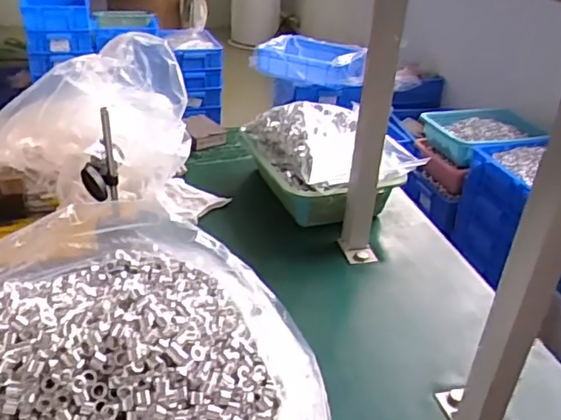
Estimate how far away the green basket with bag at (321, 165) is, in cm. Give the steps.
Opposite edges: (254, 159), (428, 159)
Real span ≈ 27.5 cm
Apparent span = 428 - 254 = 174 px
Focal length ≈ 570 px
Distance from the camera = focal length · real span / apparent span = 570 · 27.5 / 174 = 90.1 cm
